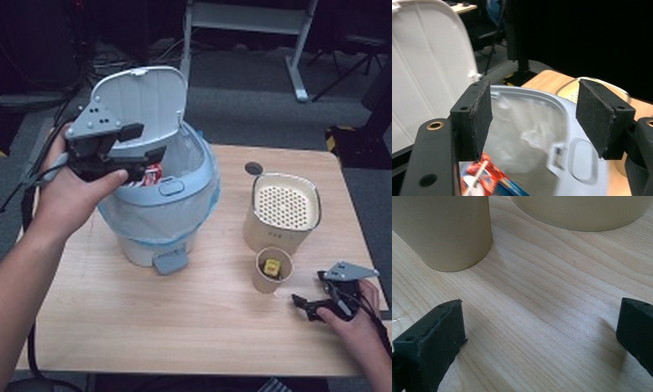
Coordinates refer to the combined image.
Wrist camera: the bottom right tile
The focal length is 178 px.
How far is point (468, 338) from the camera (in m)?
0.098
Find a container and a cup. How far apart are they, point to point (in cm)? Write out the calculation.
Container: pixel (580, 210), depth ≈ 12.2 cm
Cup: pixel (444, 230), depth ≈ 8.9 cm
Gap in the image plane ≈ 8.3 cm
Depth gap = 12.2 − 8.9 = 3.3 cm
Distance = √(gap in the image plane² + depth gap²) = √(8.3² + 3.3²) = 8.9 cm
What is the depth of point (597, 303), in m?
0.108
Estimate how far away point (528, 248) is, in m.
0.129
